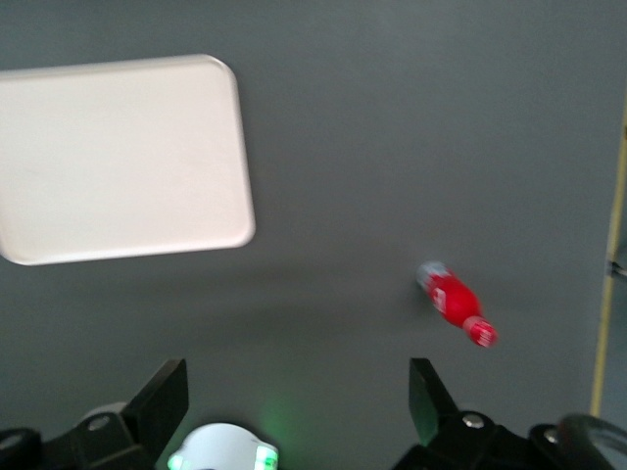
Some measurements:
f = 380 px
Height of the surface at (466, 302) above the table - 13.0cm
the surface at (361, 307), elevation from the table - 0.0cm
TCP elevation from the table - 42.1cm
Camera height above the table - 55.7cm
